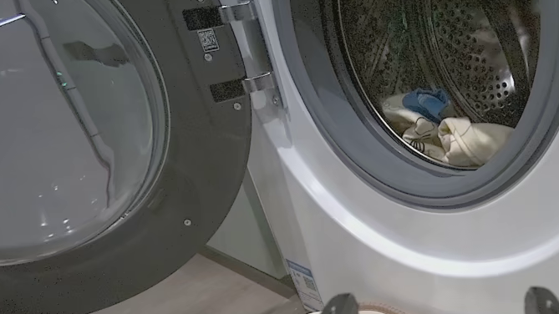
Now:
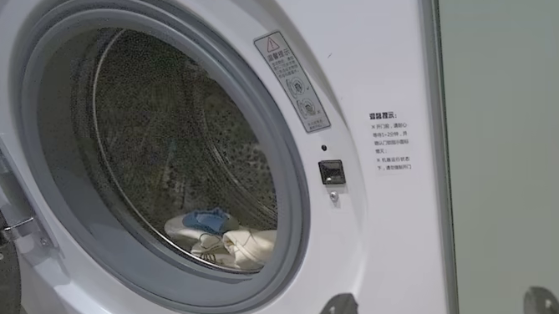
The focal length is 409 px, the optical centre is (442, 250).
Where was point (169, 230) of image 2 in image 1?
[386, 108]
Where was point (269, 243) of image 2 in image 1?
[488, 138]
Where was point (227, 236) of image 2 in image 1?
[446, 123]
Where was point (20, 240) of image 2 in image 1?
[255, 94]
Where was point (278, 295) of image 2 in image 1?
[495, 196]
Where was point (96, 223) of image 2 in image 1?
[323, 88]
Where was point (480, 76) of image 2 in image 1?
out of view
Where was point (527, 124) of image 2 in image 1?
out of view
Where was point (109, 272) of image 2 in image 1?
[328, 142]
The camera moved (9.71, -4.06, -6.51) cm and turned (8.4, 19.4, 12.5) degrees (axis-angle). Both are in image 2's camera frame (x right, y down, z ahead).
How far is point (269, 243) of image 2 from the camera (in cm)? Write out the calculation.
In image 1: (488, 138)
Lens distortion: small
With the camera's turn undone = (488, 138) rotated by (-8.4, -19.4, -12.5) degrees = (330, 206)
Parallax in x = 330 - 269 = 61 px
Pixels from centre = 330 - 442 = -112 px
Depth = (focal length × move right - pixels from centre × move ahead) / parallax = (409 × 9.71 - (-112) × (-6.51)) / 61 = (3971.39 - 729.12) / 61 = 3242.27 / 61 = 53.2 cm
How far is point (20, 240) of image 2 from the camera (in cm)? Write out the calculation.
In image 1: (255, 94)
Lens distortion: too large to triangulate
Depth ≈ 46.6 cm
